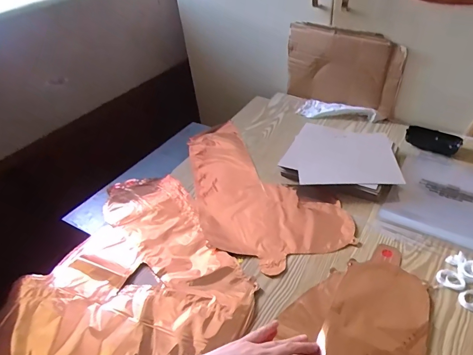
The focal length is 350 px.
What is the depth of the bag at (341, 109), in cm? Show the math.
Endpoints: (299, 108), (376, 116)
True size ~ 18.8 cm
Size in the image = sqrt((376 - 299)**2 + (116 - 108)**2) = 77 px
Depth = focal length * true size / size in the image = 350 * 18.8 / 77 = 85.5 cm
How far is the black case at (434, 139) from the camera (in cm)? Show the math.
Endpoints: (405, 132), (461, 147)
True size ~ 12.1 cm
Size in the image = sqrt((461 - 405)**2 + (147 - 132)**2) = 58 px
Depth = focal length * true size / size in the image = 350 * 12.1 / 58 = 73.0 cm
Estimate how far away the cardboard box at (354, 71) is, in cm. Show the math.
Endpoints: (287, 57), (401, 82)
True size ~ 27.4 cm
Size in the image = sqrt((401 - 287)**2 + (82 - 57)**2) = 117 px
Depth = focal length * true size / size in the image = 350 * 27.4 / 117 = 82.0 cm
